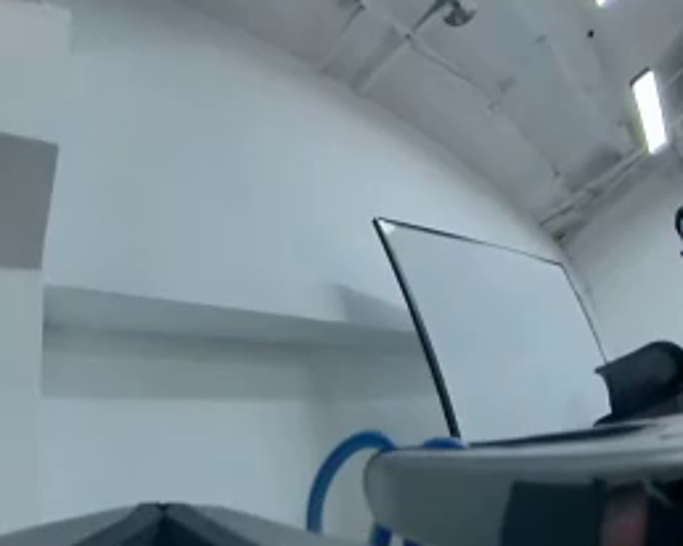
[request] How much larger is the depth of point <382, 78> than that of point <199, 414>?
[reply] 167.3 cm
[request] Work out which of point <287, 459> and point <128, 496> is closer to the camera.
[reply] Point <128, 496>
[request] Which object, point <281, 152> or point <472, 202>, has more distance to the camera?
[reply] Point <472, 202>
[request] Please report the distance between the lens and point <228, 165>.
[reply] 105.7 cm
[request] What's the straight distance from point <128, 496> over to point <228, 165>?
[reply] 85.7 cm
